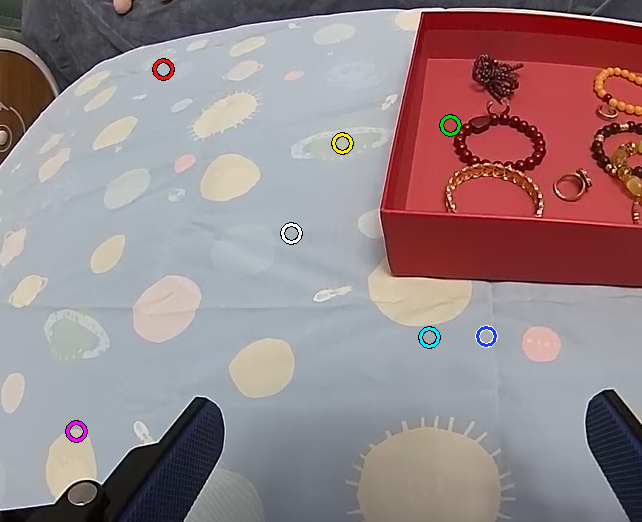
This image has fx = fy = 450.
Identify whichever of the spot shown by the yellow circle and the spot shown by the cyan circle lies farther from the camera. The spot shown by the yellow circle
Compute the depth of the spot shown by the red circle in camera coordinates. Roughly 486 millimeters
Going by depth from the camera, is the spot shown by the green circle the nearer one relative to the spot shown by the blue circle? No
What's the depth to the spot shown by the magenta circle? Roughly 224 millimeters
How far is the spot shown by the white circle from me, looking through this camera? Roughly 272 millimeters
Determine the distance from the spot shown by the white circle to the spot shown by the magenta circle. Roughly 181 millimeters
